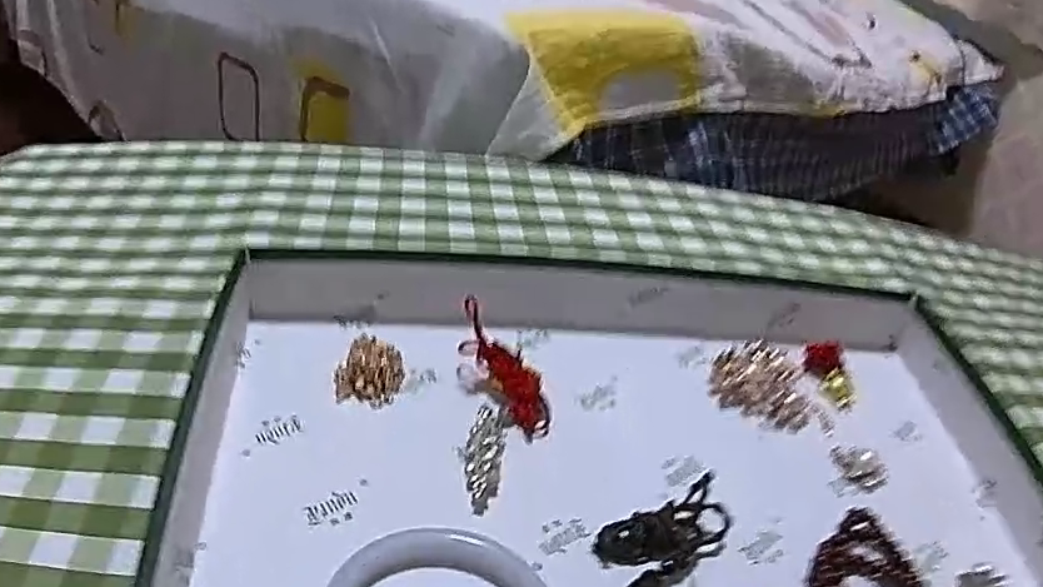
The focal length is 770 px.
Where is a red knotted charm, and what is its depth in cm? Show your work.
Location: (499, 364)
Endpoints: (472, 326), (548, 429)
Span in pixels = √((548 - 472)² + (429 - 326)²) = 128 px
Physical span ≈ 4.9 cm
Depth = focal length × physical span / span in pixels = 770 × 4.9 / 128 = 29.5 cm
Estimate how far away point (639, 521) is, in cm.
24.6
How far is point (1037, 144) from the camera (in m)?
1.231
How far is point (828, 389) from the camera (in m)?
0.320
